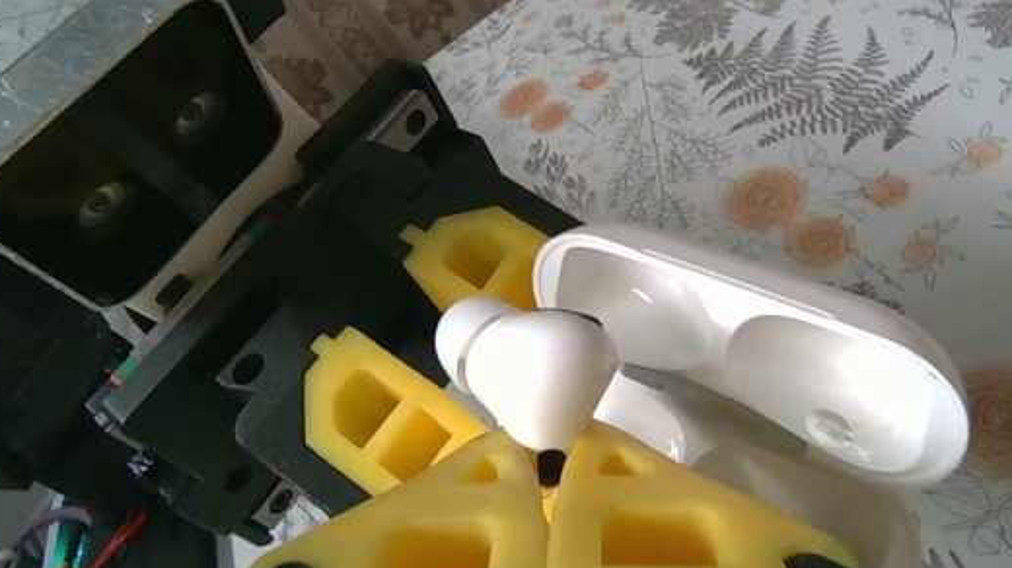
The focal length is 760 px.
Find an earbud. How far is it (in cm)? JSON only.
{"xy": [542, 366], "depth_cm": 8.3}
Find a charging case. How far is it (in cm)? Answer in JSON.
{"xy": [831, 407], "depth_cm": 9.6}
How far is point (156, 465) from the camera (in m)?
0.15
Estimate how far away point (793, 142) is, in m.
0.39
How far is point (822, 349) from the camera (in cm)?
9.4
